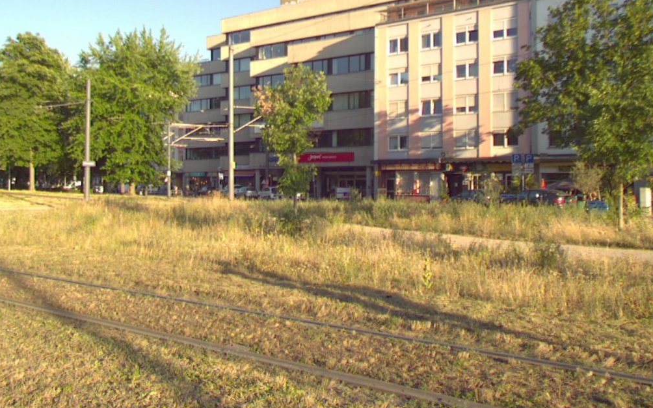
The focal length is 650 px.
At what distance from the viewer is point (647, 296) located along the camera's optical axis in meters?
9.35

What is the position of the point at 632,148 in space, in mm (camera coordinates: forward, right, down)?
(17566, 7726, -1419)

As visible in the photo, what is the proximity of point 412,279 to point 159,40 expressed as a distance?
184ft

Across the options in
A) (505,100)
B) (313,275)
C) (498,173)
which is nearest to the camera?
(313,275)

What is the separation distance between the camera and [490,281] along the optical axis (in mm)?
10437

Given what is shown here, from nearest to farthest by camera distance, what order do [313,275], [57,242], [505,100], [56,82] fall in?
1. [313,275]
2. [57,242]
3. [505,100]
4. [56,82]

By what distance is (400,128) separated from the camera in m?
60.5

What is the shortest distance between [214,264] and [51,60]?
59.9 m

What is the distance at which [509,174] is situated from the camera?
5499 cm

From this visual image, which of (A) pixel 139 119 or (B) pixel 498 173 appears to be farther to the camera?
(A) pixel 139 119

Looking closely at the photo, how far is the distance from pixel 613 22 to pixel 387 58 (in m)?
23.0

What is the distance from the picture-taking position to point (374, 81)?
203 feet

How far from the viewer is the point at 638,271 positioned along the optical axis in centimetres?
1080

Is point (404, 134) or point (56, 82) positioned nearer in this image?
point (404, 134)

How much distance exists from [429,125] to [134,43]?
27720 mm

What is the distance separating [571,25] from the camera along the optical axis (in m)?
39.9

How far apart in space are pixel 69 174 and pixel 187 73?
25.9 m

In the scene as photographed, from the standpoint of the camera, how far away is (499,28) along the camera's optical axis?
181ft

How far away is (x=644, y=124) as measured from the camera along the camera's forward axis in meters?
17.5

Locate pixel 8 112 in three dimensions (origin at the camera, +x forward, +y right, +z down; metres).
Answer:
(60.77, -31.51, -8.83)

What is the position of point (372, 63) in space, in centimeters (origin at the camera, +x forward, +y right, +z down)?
(6932, 476, -1458)

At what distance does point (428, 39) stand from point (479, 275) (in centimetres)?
5042

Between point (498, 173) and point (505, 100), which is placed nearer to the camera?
point (498, 173)
